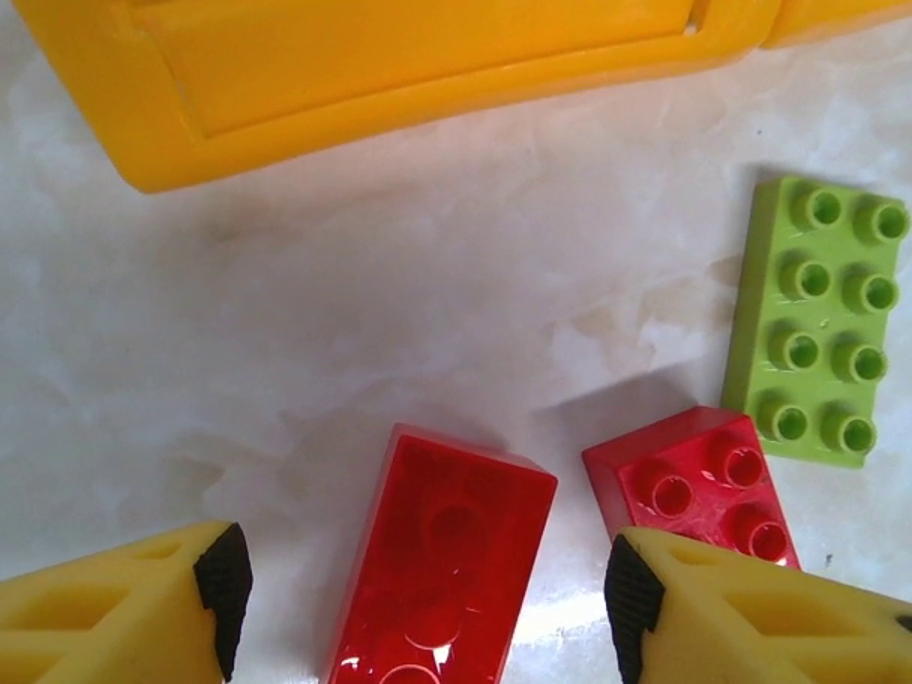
In pixel coordinates with the origin at the top-left and y increasing downward, which has the smaller y value: the red lego located at column 459, row 509 or the lime green lego located at column 816, row 288?
the lime green lego
In a horizontally flipped copy of this image, which side of the red lego located at column 459, row 509 would the lime green lego located at column 816, row 288 be on, right or left?
left
Which side of the red lego located at column 459, row 509, right or left from the camera's view, can a gripper come in from sideways with no risk of bumping the lime green lego located at column 816, row 288?
left
If you pan a magnifier upward starting at the photo's bottom edge, which of the lime green lego located at column 816, row 288 or the red lego located at column 459, row 509 does it pass over first?
the red lego
